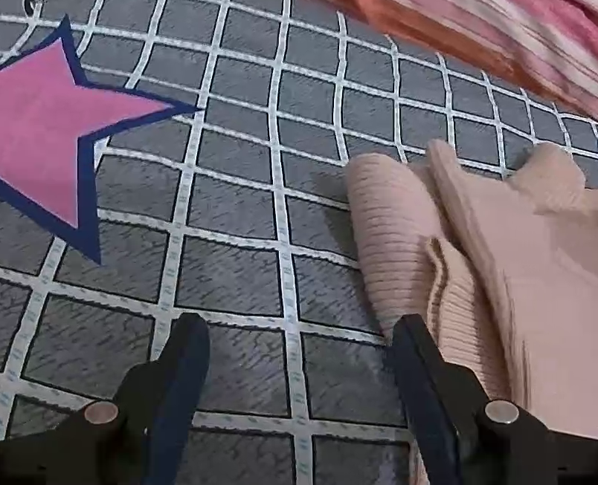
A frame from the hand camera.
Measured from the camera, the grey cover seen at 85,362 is 5 in away.
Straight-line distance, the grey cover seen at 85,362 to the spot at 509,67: 15 in.
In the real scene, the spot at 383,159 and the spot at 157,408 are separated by 6 in, point to point.
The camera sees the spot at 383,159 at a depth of 8 in.
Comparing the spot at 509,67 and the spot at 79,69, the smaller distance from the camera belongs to the spot at 79,69.
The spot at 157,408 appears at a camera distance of 3 in.
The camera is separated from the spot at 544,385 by 5 in.
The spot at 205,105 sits 10 in from the camera.
